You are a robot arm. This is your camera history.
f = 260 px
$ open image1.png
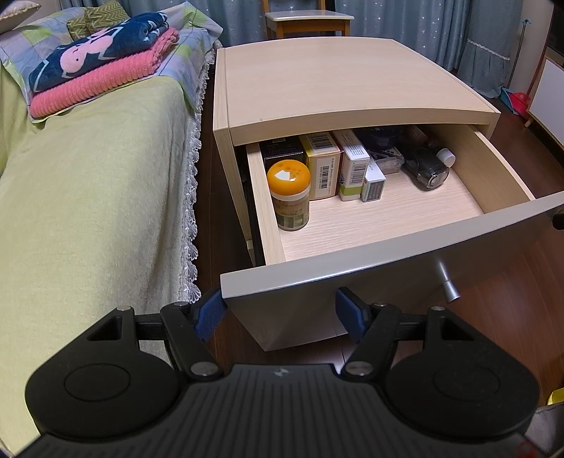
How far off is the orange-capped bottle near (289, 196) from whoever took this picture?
Approximately 267 mm.
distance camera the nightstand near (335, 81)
Estimated at 297 mm.
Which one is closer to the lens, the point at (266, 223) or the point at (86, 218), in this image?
The point at (266, 223), it seems.
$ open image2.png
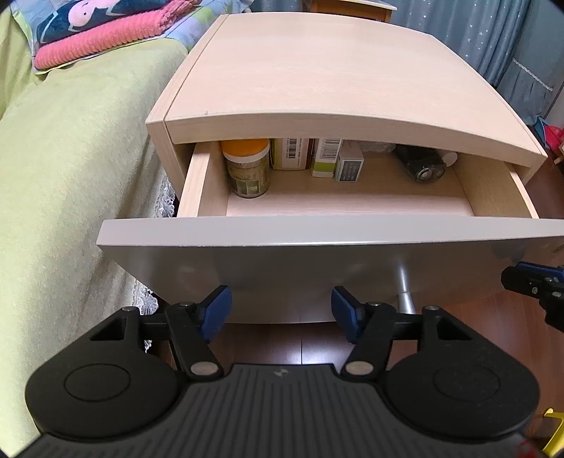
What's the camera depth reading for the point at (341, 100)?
That's 181 mm.
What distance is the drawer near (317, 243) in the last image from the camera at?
Roughly 109 mm.
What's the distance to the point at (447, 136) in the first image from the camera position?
Around 349 mm.
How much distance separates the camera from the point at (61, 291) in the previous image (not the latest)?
Roughly 206 mm.
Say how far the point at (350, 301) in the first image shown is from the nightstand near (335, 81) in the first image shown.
~291 mm
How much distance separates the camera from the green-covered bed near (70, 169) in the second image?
Close to 242 mm.
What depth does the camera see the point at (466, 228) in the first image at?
About 134 mm.
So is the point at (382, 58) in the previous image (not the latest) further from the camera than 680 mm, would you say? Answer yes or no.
No
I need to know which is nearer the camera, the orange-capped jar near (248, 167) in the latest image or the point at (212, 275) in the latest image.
The point at (212, 275) in the latest image is closest.
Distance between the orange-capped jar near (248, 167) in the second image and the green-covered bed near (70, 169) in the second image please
About 231 mm apart.
